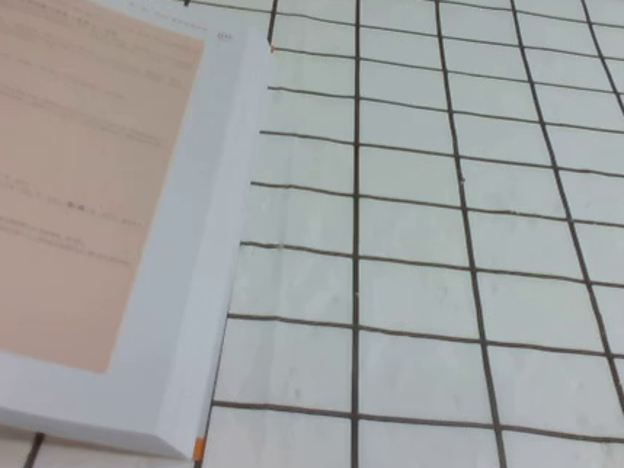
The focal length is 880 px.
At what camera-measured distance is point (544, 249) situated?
38.0 centimetres

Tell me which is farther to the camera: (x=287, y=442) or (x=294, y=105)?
(x=294, y=105)

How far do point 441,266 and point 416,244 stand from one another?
0.052 feet

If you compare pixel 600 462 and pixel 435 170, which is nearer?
pixel 600 462

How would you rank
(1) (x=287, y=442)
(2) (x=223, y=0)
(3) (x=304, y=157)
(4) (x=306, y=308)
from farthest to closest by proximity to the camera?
1. (2) (x=223, y=0)
2. (3) (x=304, y=157)
3. (4) (x=306, y=308)
4. (1) (x=287, y=442)

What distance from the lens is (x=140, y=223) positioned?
33.2 cm

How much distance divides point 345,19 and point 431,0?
0.07m

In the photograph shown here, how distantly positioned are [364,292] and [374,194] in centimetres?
6.4

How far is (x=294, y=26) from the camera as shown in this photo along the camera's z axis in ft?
1.64

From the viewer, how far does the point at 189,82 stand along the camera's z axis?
1.345ft

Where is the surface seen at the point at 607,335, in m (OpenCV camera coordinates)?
(0.117, 0.040, 0.345)

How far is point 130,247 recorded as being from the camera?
320 millimetres

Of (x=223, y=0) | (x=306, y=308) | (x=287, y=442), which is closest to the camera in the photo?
(x=287, y=442)

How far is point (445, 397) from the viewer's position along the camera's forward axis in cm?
31.1

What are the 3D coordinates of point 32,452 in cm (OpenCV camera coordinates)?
(-8.4, 6.7, 27.5)

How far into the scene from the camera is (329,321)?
1.088ft

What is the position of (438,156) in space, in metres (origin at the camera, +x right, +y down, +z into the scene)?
(0.061, -0.038, 0.423)

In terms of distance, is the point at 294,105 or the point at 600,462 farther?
the point at 294,105

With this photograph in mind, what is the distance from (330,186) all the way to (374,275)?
58 mm

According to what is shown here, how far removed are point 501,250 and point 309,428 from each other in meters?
0.13

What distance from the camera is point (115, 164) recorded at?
1.166 ft

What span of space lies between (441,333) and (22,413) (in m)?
0.15

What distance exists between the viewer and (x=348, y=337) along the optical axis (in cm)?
32.7
